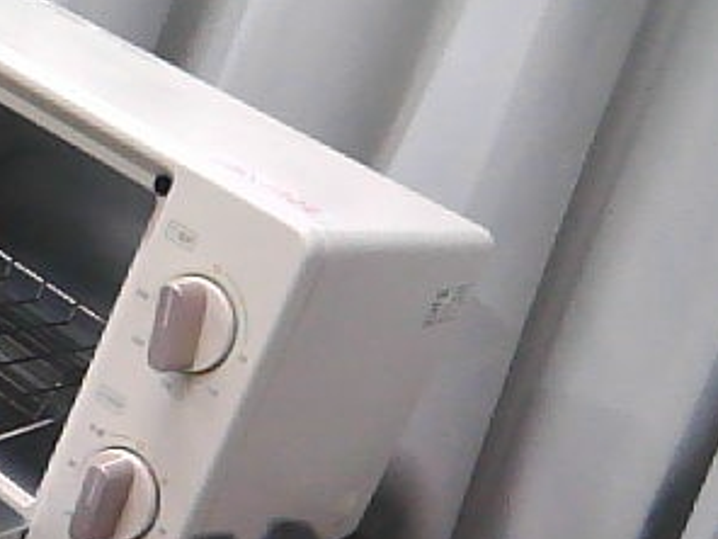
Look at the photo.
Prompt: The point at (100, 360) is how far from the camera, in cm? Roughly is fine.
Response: 45 cm.

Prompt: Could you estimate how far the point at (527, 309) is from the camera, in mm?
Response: 684 mm.

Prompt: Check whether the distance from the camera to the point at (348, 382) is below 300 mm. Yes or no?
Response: No.

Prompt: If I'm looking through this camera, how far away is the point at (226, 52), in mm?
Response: 750 mm.

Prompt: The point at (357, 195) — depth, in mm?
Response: 518 mm.

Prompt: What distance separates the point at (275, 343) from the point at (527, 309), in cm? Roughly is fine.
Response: 29 cm.

